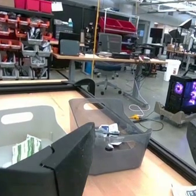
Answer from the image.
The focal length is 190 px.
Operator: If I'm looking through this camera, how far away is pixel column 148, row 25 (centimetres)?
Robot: 451.0 cm
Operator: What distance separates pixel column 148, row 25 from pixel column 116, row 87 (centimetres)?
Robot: 218.6 cm
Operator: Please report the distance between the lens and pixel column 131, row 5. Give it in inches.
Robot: 181.9 in
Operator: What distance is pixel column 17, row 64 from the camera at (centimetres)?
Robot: 240.0 cm
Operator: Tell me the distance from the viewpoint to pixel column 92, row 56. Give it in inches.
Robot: 96.9 in
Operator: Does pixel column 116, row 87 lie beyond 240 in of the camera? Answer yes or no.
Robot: no
